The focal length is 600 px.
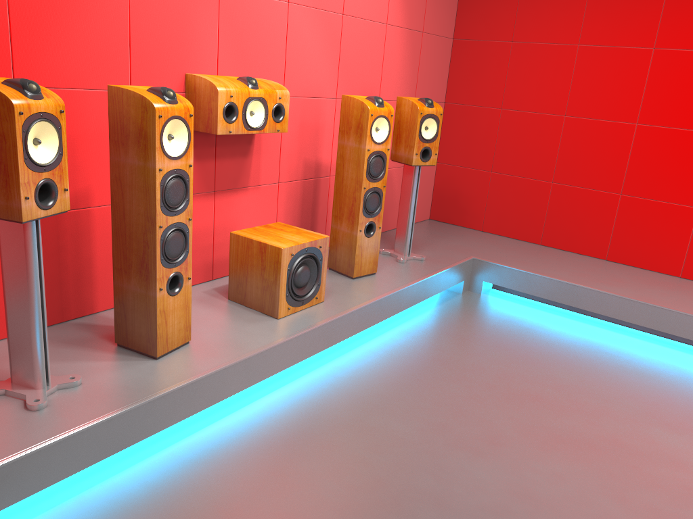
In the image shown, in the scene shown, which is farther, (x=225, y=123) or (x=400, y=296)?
(x=400, y=296)

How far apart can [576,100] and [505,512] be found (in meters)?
3.27

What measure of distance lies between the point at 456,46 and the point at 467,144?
2.58 ft

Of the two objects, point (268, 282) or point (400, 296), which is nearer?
point (268, 282)

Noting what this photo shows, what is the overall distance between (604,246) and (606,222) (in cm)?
18

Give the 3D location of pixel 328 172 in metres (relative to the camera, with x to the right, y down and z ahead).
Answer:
(-0.12, -0.57, 3.94)

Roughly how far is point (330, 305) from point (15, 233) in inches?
62.5

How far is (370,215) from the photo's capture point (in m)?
3.50

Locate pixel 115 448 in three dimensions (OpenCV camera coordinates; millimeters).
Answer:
(-786, 644, 2042)

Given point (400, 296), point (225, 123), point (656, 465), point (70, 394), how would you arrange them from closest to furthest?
1. point (70, 394)
2. point (656, 465)
3. point (225, 123)
4. point (400, 296)

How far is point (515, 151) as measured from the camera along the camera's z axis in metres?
4.72

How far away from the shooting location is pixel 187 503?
199cm

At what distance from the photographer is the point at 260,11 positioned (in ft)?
10.3

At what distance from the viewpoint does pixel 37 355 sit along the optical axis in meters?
2.04

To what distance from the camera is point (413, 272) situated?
3.78 metres

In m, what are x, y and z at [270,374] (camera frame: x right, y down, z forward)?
(-0.34, 0.51, 2.65)

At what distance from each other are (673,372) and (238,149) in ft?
8.75

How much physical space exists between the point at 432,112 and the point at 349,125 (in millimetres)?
650

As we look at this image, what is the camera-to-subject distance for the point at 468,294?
422cm

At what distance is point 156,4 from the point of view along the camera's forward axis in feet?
8.65

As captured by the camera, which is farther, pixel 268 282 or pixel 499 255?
pixel 499 255

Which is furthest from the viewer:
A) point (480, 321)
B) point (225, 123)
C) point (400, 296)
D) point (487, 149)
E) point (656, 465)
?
point (487, 149)

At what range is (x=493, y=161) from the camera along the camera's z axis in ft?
15.9
